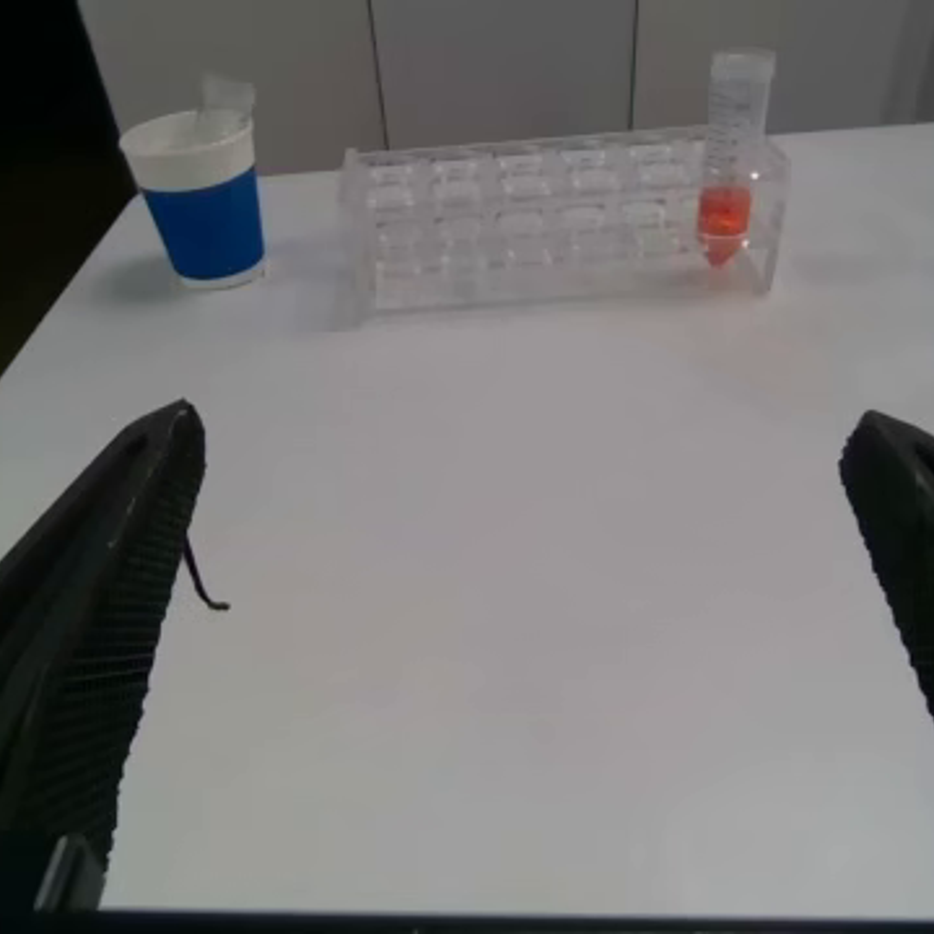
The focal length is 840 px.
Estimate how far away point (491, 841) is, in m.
0.25
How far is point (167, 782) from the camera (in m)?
0.27
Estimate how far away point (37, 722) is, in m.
0.07
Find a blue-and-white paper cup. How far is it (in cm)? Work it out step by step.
Location: (195, 177)
Edges: (183, 112), (201, 287)
Size in pixels = √((201 − 183)² + (287 − 112)²) = 176 px
Actual size ≈ 10.8 cm
Depth = focal length × actual size / size in pixels = 840 × 10.8 / 176 = 51.5 cm
